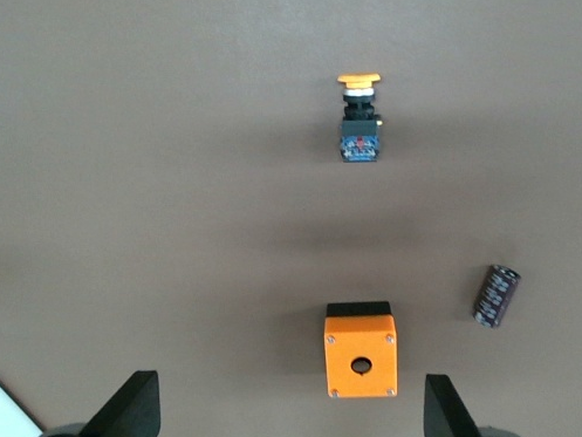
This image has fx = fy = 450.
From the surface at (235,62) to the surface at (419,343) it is 364 millimetres.
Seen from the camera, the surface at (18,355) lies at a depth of 577 millimetres.
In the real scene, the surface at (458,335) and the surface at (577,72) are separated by 301 millimetres, point to point.
